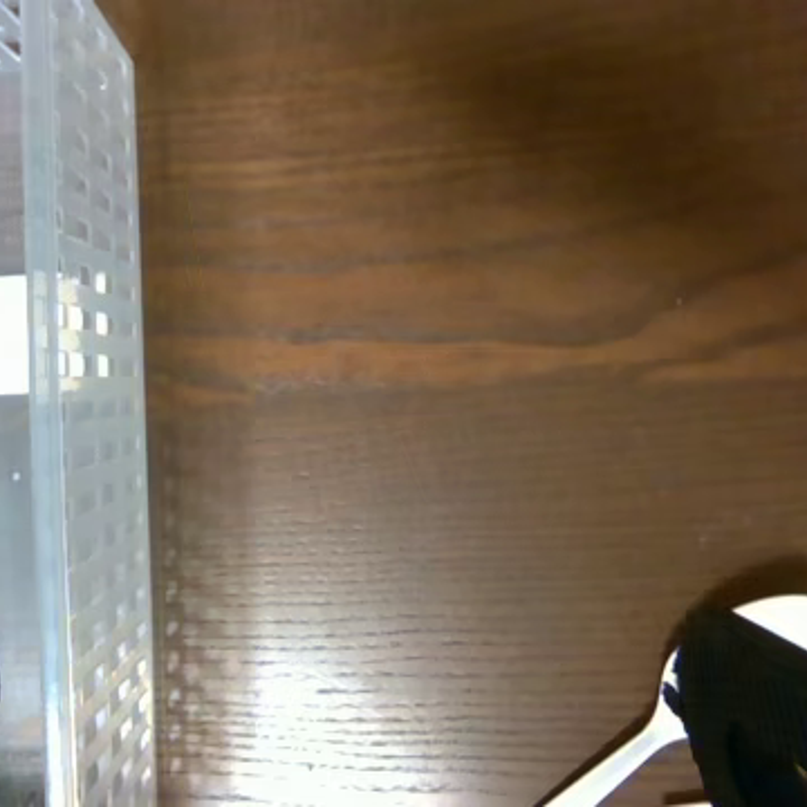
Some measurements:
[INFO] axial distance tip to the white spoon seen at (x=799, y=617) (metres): 0.113
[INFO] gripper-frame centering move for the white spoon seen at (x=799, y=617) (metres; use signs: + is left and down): (-0.155, 0.090)
